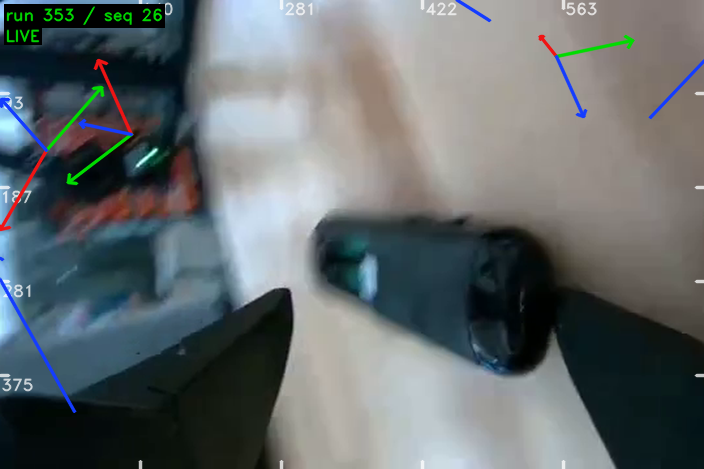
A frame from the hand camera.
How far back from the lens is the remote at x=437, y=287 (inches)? 5.1 inches
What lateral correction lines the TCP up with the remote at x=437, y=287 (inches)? Right by 0.2 inches
